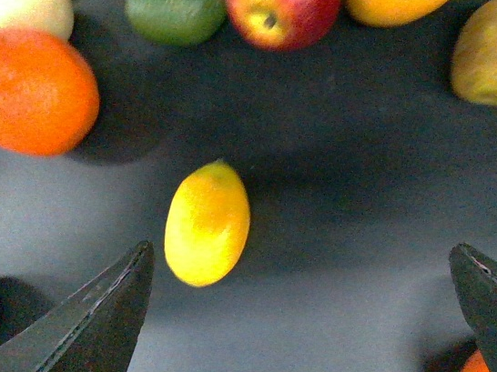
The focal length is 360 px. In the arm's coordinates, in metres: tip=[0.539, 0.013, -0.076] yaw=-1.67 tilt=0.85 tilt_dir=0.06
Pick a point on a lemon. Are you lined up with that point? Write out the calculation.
Lemon: pixel (207, 222)
Spot straight below the gripper: (321, 277)
Gap right in the picture ≈ -0.066 m
Gap up in the picture ≈ 0.031 m
Picture right, in the arm's axes = (cos(yaw), sin(yaw)) = (cos(-1.67), sin(-1.67)) = (-0.099, -0.995)
Picture up, in the arm's axes = (-sin(yaw), cos(yaw)) = (0.995, -0.099)
Move = gap right · picture right + gap up · picture up = -0.066 · (-0.099, -0.995) + 0.031 · (0.995, -0.099) = (0.037, 0.063) m
New position = tip + move = (0.539, 0.013) + (0.037, 0.063) = (0.576, 0.076) m
Distance to move = √(0.037² + 0.063²) = 0.073 m
Lined up (within 0.02 m)? 0.073 ≥ 0.02, so no
